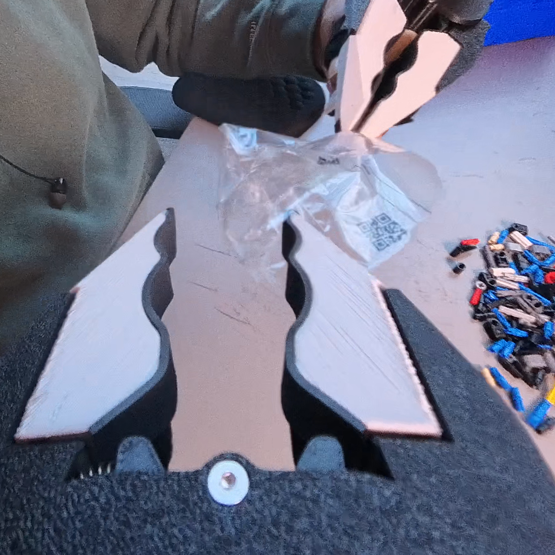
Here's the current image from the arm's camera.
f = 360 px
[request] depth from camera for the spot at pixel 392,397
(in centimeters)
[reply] about 7.3 centimeters
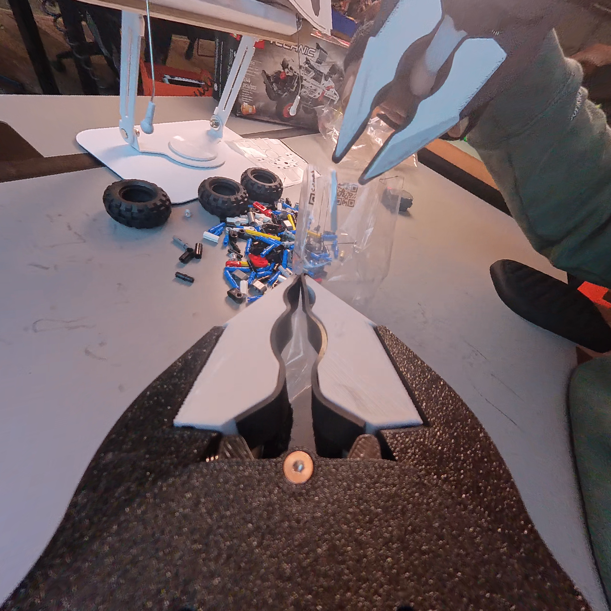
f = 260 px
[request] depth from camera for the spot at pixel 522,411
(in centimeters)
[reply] about 25.5 centimeters
